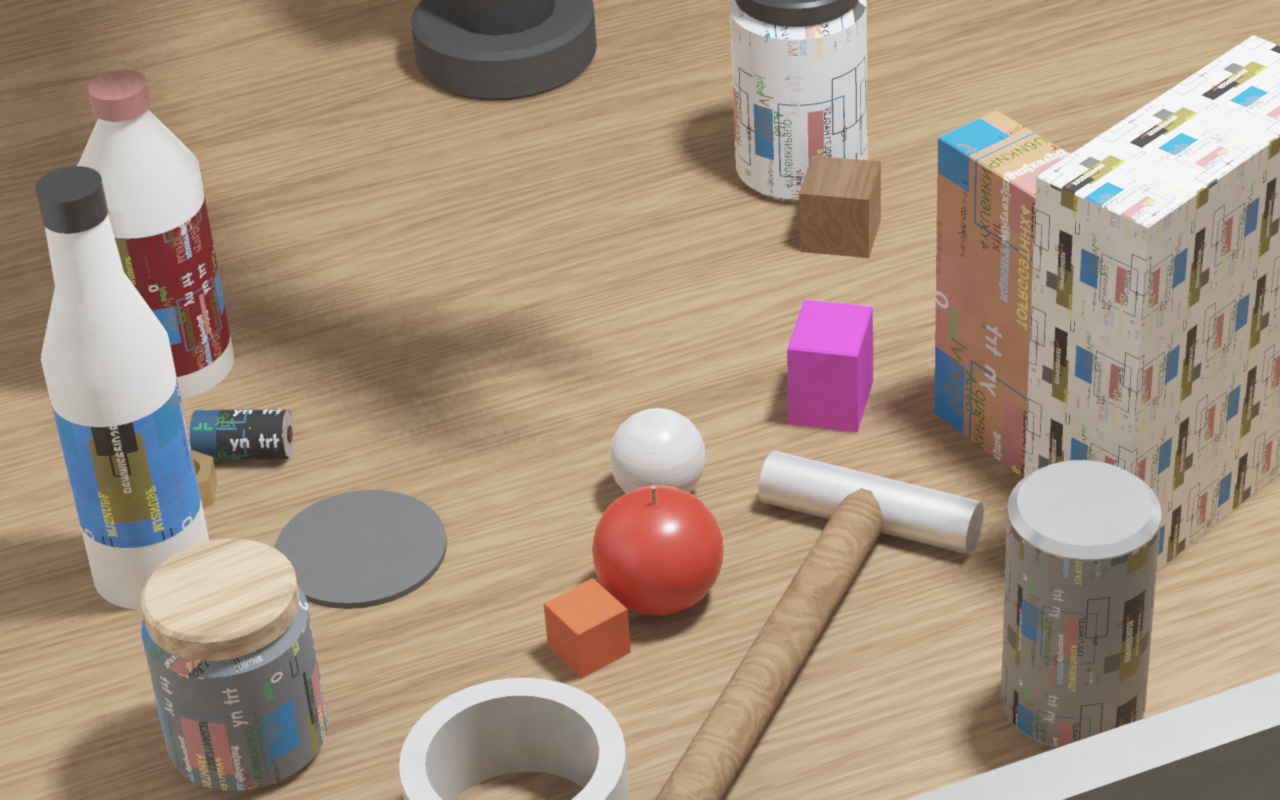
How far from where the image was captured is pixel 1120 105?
5.431ft

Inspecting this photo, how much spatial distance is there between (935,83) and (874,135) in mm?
71

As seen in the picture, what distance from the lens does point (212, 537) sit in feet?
4.519

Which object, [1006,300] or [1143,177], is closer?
[1143,177]

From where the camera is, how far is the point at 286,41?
1775 mm

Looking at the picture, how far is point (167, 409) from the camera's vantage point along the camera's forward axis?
1282mm

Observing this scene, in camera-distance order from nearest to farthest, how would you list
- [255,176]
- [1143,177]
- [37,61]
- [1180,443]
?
[1143,177] → [1180,443] → [255,176] → [37,61]

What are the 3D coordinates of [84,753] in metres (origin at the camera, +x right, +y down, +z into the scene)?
(-0.259, 0.165, 1.259)

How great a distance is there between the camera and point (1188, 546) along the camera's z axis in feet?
4.364

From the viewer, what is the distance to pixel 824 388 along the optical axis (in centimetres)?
140.2

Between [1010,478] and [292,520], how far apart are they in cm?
36.7

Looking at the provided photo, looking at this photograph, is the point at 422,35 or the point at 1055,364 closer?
the point at 1055,364

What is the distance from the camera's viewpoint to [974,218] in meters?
1.321

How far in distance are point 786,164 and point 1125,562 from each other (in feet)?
1.571

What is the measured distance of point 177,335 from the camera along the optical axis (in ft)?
4.748

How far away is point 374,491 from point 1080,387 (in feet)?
1.224

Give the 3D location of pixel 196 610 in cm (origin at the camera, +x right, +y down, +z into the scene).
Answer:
(-19.5, 9.3, 118.8)
